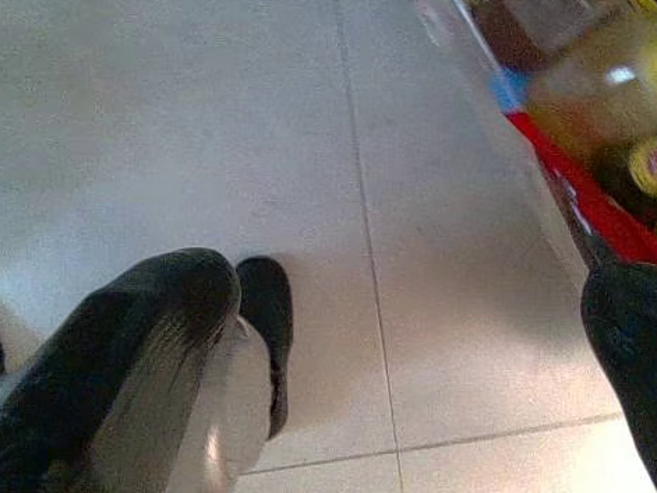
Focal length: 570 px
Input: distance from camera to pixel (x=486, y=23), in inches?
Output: About 16.0 inches.
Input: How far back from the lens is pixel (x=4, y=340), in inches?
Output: About 25.6 inches.
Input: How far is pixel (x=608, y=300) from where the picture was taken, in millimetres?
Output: About 91 millimetres.
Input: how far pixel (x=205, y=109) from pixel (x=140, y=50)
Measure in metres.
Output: About 0.098 metres.
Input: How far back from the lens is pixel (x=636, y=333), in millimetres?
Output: About 82 millimetres.
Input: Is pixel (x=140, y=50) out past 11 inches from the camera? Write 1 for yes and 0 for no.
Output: 1
